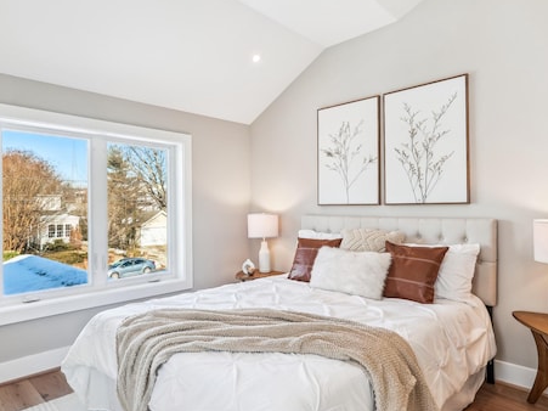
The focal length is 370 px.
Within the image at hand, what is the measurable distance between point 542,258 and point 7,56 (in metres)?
3.82

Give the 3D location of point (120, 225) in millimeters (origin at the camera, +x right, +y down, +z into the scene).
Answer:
(-1508, 197, 3460)

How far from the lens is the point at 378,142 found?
11.3 feet

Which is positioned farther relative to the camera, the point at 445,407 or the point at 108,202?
the point at 108,202

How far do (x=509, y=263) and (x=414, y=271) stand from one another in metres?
0.73

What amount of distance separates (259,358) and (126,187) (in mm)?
2561

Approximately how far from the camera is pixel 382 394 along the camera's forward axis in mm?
1486

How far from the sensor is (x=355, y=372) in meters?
1.49

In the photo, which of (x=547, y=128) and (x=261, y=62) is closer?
(x=547, y=128)

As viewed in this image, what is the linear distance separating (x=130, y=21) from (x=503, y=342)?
3.67m

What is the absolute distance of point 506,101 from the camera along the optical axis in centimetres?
281

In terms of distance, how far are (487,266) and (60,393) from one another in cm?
322

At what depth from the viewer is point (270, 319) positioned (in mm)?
2018

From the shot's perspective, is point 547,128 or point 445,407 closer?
point 445,407

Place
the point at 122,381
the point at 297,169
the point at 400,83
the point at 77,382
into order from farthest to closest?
the point at 297,169, the point at 400,83, the point at 77,382, the point at 122,381

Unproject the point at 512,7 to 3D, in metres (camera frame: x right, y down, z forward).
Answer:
(1.69, -1.42, 2.78)

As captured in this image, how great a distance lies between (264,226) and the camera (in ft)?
13.2

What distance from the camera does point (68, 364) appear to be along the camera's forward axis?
7.05 ft

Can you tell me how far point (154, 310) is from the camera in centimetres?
213

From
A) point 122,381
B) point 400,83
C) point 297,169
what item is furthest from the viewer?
point 297,169

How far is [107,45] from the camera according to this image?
109 inches

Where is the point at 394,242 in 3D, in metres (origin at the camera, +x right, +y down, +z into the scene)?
(0.97, 0.30, 3.08)

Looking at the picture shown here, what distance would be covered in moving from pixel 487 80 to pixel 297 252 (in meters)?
2.00
